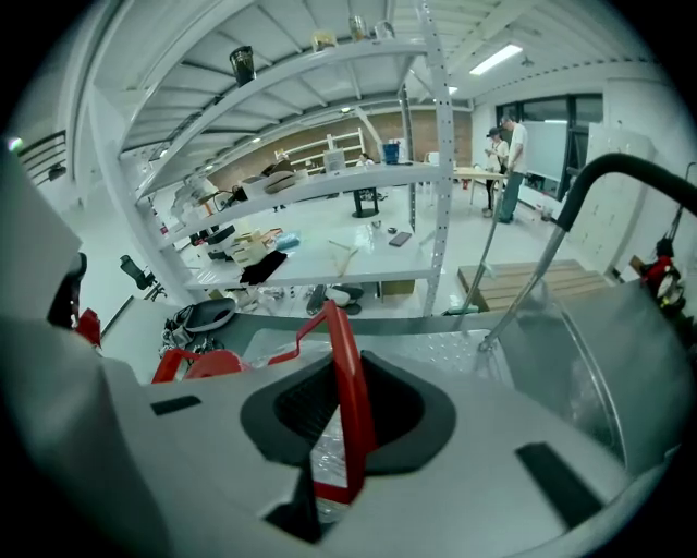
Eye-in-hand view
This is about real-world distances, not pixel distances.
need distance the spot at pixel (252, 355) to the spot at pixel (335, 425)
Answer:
Just about 478 mm.
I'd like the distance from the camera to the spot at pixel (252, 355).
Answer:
Roughly 641 mm from the viewpoint.
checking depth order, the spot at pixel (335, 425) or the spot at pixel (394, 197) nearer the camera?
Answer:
The nearer one is the spot at pixel (335, 425).
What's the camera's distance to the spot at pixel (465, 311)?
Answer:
799 mm.
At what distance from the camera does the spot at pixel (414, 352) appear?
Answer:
Looks like 549 mm.
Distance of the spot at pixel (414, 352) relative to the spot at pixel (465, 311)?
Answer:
It comes to 484 mm.
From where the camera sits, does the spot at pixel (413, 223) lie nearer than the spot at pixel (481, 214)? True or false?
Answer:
true
